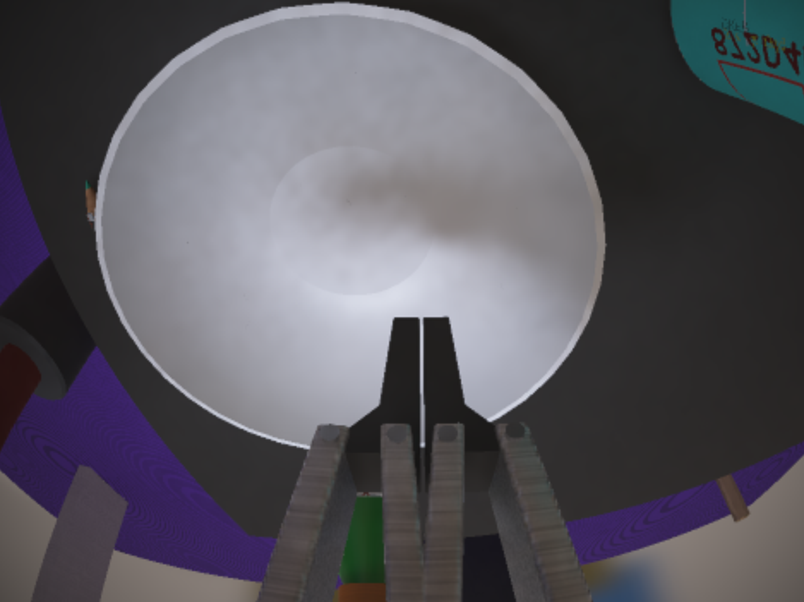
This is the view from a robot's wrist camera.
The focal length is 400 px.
Is the bowl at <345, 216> leftward or rightward of the gripper? Answer in a sentence.

Relative to my fingers, the bowl is on my left.

Is the separation between the can and the tool tip below 67 mm? Reply YES or NO.

NO.

The bowl: how far in front of the fingers, along the direction the hand points? Answer in a sentence.

The gripper's remaining advance to be level with the bowl is 63 mm.

Q: lateral offset of pixel <472, 144> from the end effector's fingertips. Answer in a sentence.

The sideways correction needed to align the end effector with pixel <472, 144> is 19 mm right.

Forward distance along the approach axis, fingertips to pixel <472, 144>? Answer in a sentence.

Only counting the approach direction, pixel <472, 144> is forward of the fingertip plane by 50 mm.

